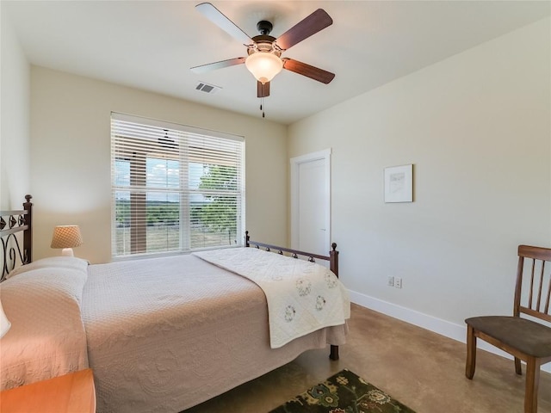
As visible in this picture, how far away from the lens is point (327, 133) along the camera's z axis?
3924mm

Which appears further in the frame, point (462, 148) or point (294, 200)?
point (294, 200)

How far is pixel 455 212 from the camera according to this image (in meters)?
2.58

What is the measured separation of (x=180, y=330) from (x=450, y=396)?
186 centimetres

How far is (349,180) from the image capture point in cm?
361

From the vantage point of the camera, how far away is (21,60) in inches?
92.9

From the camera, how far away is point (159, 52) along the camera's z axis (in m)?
2.48

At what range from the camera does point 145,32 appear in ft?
7.18

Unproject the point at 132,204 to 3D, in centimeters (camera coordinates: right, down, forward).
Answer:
(-180, -3, 326)

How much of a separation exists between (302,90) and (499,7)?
190 cm

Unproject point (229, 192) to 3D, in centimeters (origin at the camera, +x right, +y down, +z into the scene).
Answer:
(-72, -22, 408)

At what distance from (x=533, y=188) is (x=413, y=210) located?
98cm

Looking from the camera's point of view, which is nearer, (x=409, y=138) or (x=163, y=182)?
(x=409, y=138)

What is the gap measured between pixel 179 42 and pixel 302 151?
2.48m

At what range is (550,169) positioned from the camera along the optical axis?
2041 millimetres

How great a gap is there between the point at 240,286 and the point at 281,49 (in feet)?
5.79

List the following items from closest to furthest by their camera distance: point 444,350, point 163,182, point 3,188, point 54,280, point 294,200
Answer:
1. point 54,280
2. point 3,188
3. point 444,350
4. point 163,182
5. point 294,200

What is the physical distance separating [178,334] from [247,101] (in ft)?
10.2

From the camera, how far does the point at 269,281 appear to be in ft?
5.97

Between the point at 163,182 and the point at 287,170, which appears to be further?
the point at 287,170

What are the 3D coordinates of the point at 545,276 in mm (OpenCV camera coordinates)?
(2142, 557, 2059)

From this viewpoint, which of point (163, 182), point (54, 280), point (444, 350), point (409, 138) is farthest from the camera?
point (163, 182)

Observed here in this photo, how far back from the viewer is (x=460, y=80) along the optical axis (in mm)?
2527
